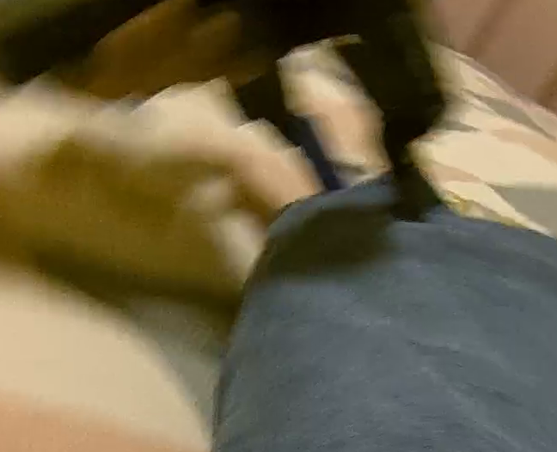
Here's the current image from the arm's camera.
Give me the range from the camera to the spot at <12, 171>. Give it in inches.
11.2 in
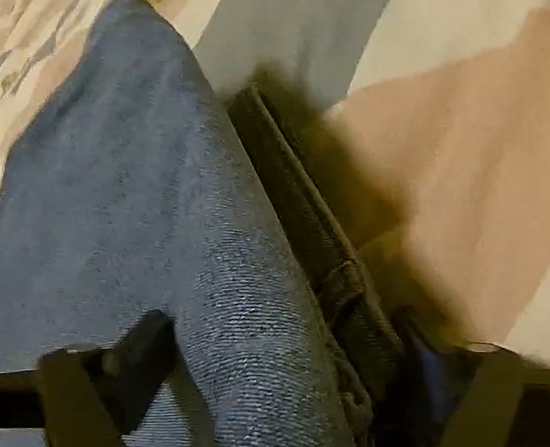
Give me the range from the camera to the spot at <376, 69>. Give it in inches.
8.2 in
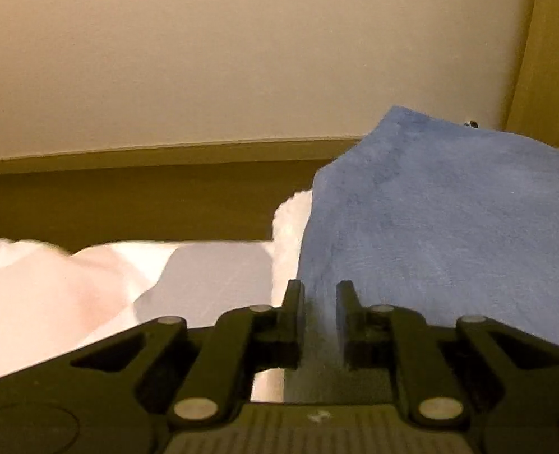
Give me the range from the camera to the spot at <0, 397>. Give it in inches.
2.2 in
